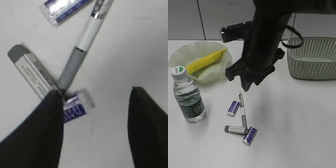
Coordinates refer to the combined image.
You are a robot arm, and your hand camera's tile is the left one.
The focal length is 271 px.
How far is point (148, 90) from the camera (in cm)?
23.7
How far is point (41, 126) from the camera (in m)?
0.087
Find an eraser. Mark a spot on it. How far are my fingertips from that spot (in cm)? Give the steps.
Where the fingertips would meet: at (96, 111), depth ≈ 12.1 cm
Eraser: at (79, 107), depth ≈ 23.7 cm
Ahead = object depth - fingertip depth = 23.7 - 12.1 = 11.6 cm
Right of the fingertips ≈ -1.6 cm
Down from the fingertips ≈ 2.1 cm
Straight-line distance = √(ahead² + right² + down²) = √(11.6² + (-1.6)² + 2.1²) = 11.9 cm
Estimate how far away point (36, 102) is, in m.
0.246
